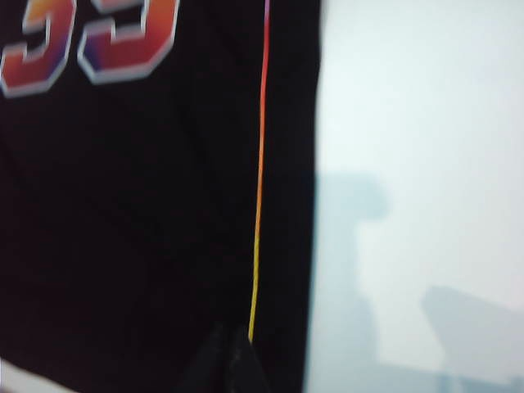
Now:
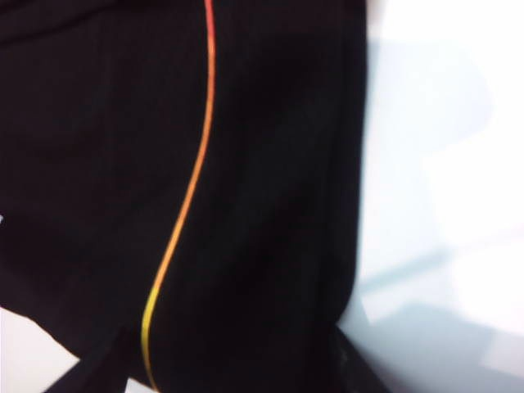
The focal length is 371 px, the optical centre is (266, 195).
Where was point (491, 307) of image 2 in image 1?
[403, 194]
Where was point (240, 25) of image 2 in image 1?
[276, 67]
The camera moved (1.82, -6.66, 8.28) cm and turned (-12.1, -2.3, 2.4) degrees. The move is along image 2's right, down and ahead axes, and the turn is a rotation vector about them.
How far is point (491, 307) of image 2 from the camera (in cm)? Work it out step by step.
Match in image 1: (403, 194)
Lens distortion: small
Without the rotation = (403, 194) rotated by (12.1, 2.3, -2.4) degrees = (422, 107)
Shift in y = 107 - 307 = -200 px
Pixels from centre = 107 - 195 = -88 px
Depth = (focal length × move down - pixels from centre × move ahead) / shift = (371 × (-6.66) - (-88) × 8.28) / (-200) = (-2470.86 - (-728.64)) / (-200) = -1742.22 / (-200) = 8.7 cm
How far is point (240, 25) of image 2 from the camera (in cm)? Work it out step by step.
Match in image 1: (276, 67)
Lens distortion: small
Without the rotation = (276, 67) rotated by (12.1, 2.3, -2.4) degrees = (285, -30)
Shift in y = -30 - 25 = -55 px
Pixels from centre = -30 - 195 = -225 px
Depth = (focal length × move down - pixels from centre × move ahead) / shift = (371 × (-6.66) - (-225) × 8.28) / (-55) = (-2470.86 - (-1863)) / (-55) = -607.86 / (-55) = 11.1 cm
